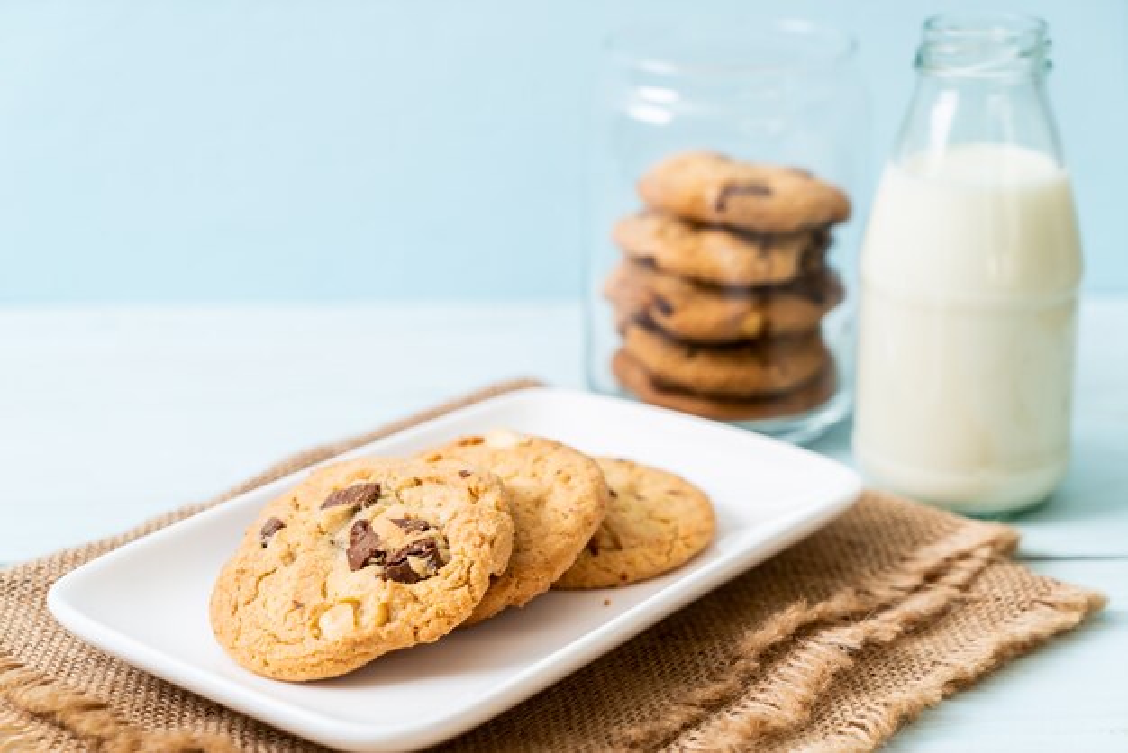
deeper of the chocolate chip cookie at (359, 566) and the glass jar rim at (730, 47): glass jar rim
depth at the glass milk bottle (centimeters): 66.5
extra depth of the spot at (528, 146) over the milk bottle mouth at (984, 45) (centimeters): 25.2
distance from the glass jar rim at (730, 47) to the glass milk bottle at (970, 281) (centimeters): 15.6
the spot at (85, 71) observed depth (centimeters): 90.1
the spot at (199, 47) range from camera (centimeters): 89.5
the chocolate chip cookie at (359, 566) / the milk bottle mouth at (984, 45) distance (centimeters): 22.5
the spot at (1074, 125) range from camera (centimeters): 89.0
